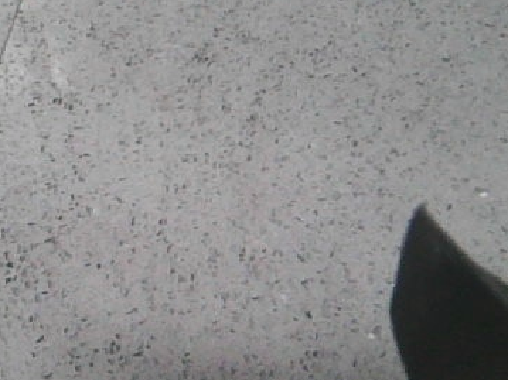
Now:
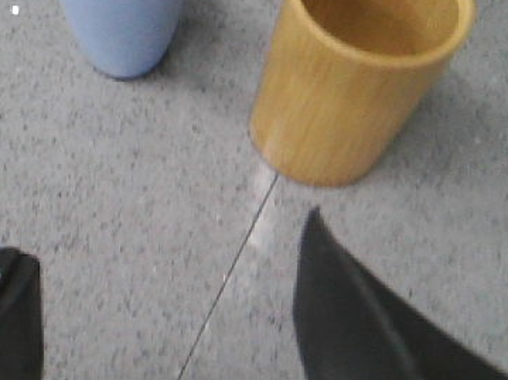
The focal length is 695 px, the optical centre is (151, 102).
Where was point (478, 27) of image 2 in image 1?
out of view
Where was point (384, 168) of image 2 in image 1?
out of view
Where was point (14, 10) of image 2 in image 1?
out of view
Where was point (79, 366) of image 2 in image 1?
out of view
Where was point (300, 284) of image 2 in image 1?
on the gripper
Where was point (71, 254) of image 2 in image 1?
out of view
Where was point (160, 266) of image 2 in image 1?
out of view
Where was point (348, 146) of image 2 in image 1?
out of view
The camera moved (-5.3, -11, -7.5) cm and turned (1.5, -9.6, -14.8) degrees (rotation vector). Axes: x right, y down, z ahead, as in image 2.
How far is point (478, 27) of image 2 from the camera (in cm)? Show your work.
Same point in image 1: out of view, so can't triangulate
Depth ≈ 46.6 cm
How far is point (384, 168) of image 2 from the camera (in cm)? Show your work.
Same point in image 1: out of view, so can't triangulate
Depth ≈ 41.0 cm
